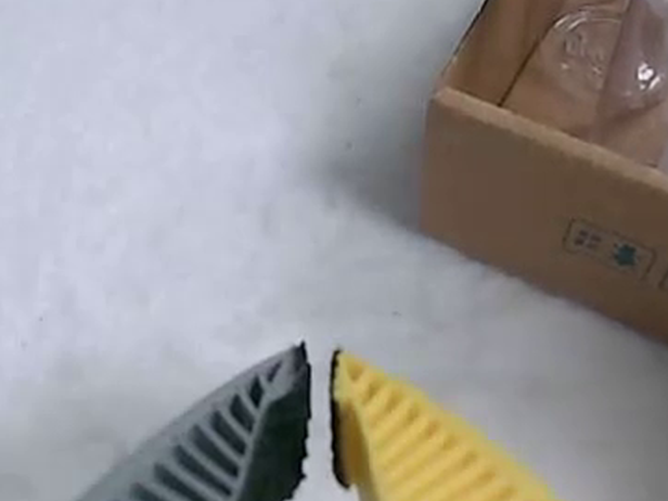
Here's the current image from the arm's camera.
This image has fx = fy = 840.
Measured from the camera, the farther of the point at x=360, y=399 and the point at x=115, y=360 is the point at x=115, y=360.
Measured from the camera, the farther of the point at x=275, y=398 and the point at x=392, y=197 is the point at x=392, y=197.
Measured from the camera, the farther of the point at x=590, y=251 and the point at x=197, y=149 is the point at x=197, y=149.
